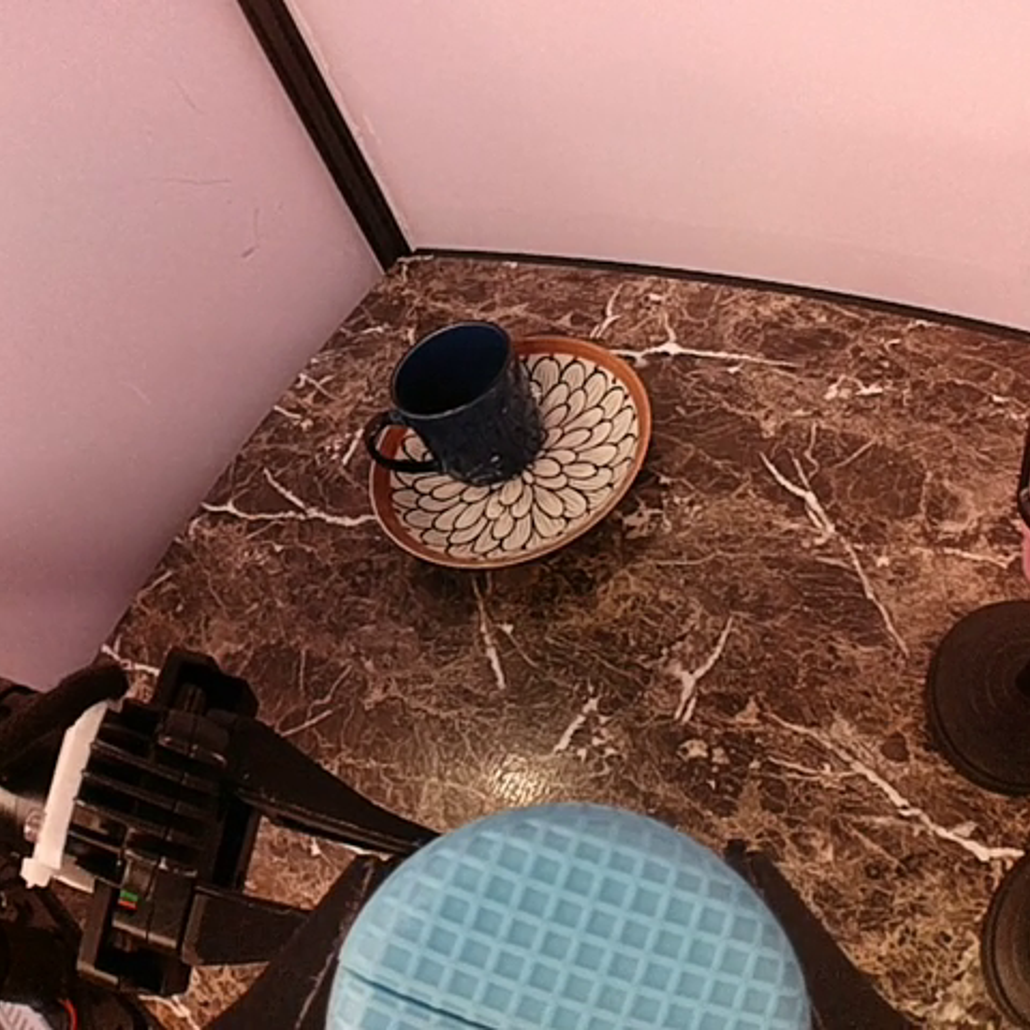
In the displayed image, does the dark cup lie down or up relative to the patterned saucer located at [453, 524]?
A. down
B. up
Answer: B
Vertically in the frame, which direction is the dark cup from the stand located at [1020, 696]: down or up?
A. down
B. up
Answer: B
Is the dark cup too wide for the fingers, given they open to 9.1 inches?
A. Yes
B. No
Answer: B
